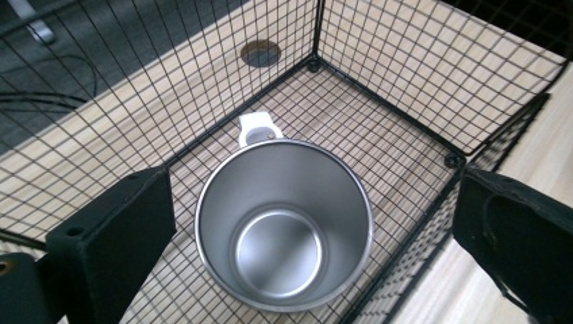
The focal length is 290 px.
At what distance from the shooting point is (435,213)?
0.25 metres

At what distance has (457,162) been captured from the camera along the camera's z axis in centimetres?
28.0

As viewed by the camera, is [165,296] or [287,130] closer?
[165,296]

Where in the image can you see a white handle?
(254, 120)

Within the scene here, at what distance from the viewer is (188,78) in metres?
0.33

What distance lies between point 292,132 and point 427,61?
198mm

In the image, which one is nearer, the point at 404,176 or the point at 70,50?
the point at 404,176

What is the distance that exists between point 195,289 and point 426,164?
23.4 cm

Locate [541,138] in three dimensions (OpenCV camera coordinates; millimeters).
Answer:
(267, -25, 306)

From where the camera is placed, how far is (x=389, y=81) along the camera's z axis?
0.981 feet

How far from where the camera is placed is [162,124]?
299 mm

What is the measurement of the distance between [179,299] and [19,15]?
1629 mm

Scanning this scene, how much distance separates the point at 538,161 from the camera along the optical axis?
29.2cm

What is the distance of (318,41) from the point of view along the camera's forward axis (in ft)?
1.08

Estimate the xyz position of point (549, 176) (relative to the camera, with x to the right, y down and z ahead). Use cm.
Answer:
(25.6, 1.4, 28.4)

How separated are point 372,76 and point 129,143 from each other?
269mm

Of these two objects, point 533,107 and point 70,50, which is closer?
point 533,107

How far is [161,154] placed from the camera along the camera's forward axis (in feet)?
0.92
